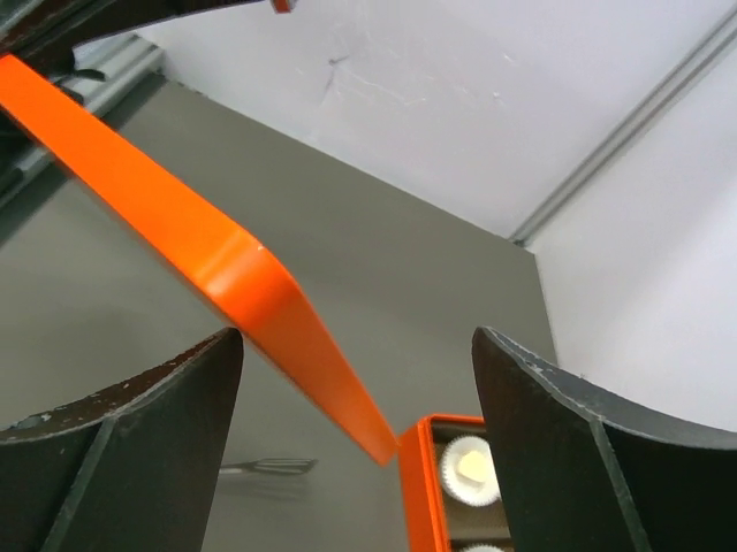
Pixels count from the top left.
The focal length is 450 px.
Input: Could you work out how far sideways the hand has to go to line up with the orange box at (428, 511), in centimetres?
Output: About 5.9 centimetres to the right.
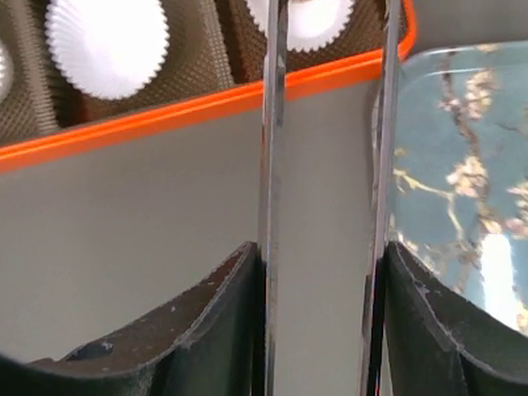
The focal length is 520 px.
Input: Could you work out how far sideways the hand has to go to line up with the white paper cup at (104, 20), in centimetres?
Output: About 13.0 centimetres to the left.
